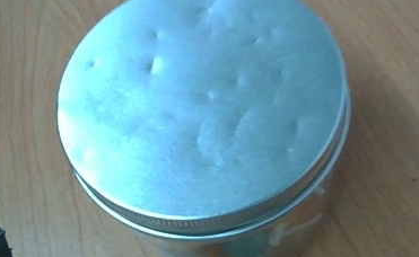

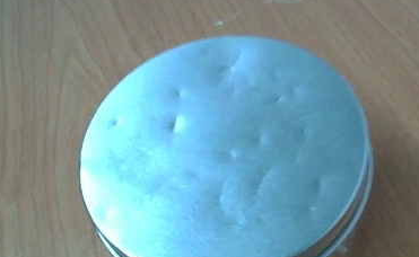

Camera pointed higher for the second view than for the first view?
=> yes
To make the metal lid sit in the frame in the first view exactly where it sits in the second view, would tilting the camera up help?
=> yes
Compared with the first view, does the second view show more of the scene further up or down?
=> up
